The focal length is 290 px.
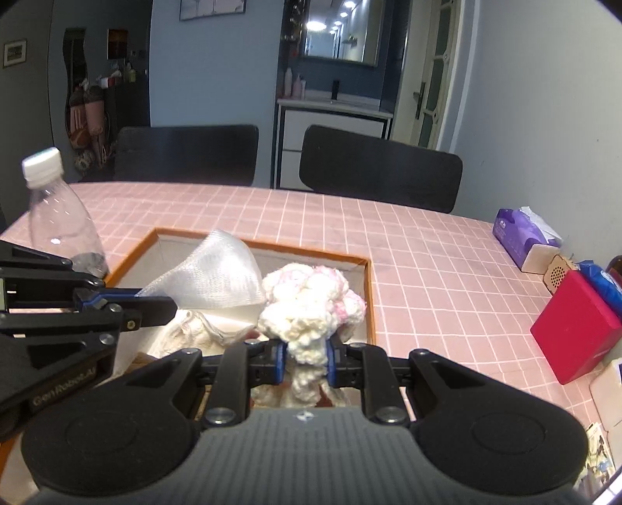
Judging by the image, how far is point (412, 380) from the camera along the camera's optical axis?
83 millimetres

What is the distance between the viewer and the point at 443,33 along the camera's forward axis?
1109mm

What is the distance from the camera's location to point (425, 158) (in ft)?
2.111

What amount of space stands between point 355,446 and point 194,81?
208.5cm

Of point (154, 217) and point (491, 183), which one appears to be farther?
point (491, 183)

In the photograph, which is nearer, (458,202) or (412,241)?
(412,241)

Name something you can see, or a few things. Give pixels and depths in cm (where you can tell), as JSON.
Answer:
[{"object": "purple tissue pack", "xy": [521, 237], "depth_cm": 47.4}, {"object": "red box", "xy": [575, 326]}, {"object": "mesh", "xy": [218, 272]}, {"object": "pink checked tablecloth", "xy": [427, 272], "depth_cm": 44.3}]

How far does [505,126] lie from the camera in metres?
0.639

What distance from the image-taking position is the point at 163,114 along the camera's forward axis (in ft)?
5.543

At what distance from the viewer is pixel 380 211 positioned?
23.55 inches

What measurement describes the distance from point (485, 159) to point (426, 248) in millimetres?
547

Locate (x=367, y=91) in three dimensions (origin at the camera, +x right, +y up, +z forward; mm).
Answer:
(501, 1413, 2071)

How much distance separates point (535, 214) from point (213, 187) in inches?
29.42

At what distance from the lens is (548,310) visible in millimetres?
313

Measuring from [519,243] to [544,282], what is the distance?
10.1 cm

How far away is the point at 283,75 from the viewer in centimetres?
177.7

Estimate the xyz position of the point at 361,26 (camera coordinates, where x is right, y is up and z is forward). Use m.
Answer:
(0.440, 1.873, 1.727)

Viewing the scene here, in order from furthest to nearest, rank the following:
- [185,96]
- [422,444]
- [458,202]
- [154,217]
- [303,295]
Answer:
[185,96] > [458,202] > [154,217] > [303,295] > [422,444]
